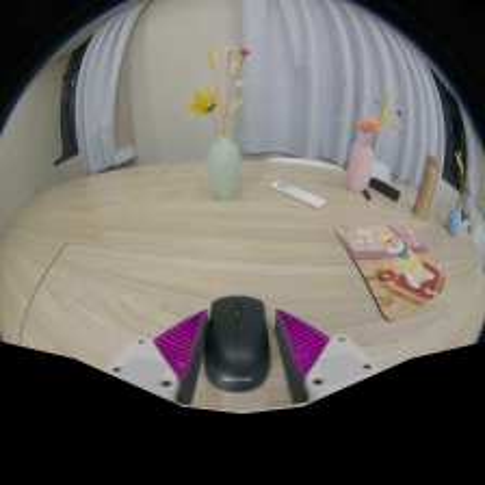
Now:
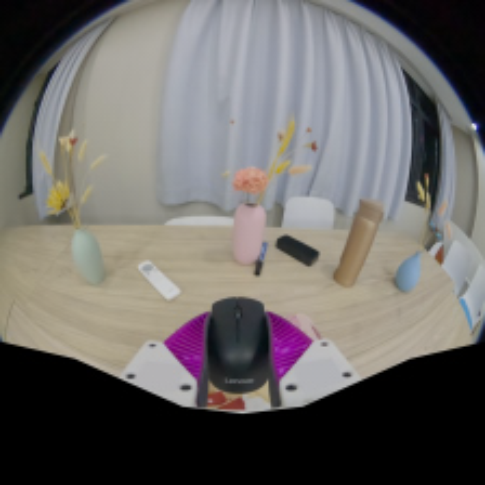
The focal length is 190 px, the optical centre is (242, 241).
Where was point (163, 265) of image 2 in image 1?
[292, 186]
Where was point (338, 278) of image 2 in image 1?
[416, 211]
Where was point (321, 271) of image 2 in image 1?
[403, 206]
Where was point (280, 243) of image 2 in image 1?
[373, 183]
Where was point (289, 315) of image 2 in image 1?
[399, 226]
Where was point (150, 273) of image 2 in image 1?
[288, 189]
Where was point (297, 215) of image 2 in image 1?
hidden
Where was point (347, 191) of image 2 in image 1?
[399, 158]
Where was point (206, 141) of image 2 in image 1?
[286, 99]
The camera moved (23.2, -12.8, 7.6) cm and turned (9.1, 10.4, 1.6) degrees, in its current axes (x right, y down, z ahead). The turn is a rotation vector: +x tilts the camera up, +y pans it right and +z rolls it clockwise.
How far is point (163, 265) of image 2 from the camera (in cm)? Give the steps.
Same point in image 1: (292, 186)
Lens distortion: too large to triangulate
Depth ≈ 43.2 cm
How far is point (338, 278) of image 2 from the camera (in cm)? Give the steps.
Same point in image 1: (416, 211)
Lens distortion: too large to triangulate
Depth ≈ 41.9 cm
